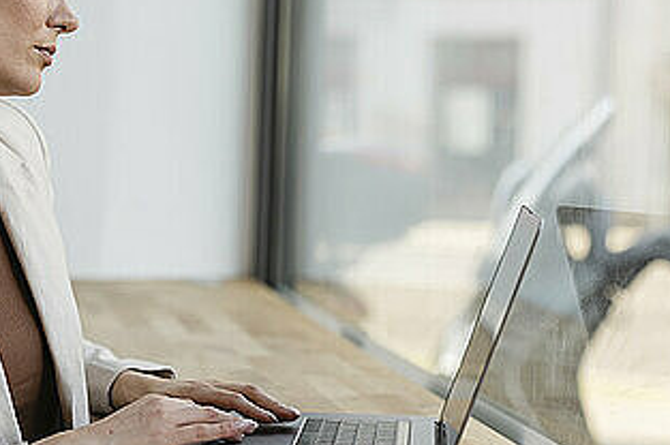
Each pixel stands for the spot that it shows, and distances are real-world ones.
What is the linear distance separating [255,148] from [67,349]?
1.42 meters

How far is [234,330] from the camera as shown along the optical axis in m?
2.47

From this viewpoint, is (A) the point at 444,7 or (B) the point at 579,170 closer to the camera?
(B) the point at 579,170

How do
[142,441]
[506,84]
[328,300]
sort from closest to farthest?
1. [142,441]
2. [506,84]
3. [328,300]

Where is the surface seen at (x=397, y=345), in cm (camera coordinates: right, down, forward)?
(9, 19, 243)

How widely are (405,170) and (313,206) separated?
512 millimetres

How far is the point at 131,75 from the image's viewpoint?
297cm

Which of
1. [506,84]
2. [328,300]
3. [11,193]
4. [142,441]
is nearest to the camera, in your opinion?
[142,441]

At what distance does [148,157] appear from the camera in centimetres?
301

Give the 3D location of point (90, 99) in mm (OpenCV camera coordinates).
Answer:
(-464, -234, 2944)

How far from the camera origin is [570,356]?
1.77 m

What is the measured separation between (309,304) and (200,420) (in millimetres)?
1355

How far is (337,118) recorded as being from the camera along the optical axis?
2.77 metres

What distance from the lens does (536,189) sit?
6.27ft

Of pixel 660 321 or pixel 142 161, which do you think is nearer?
pixel 660 321

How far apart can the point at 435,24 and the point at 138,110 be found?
87 cm

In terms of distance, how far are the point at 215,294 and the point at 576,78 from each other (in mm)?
1207

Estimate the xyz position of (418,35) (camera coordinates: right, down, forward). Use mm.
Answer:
(126, -283, 2363)

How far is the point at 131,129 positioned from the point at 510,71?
111 cm

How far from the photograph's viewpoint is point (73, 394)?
1689 mm

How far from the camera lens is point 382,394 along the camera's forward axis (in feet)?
6.47

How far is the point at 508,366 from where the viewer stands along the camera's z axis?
1948mm
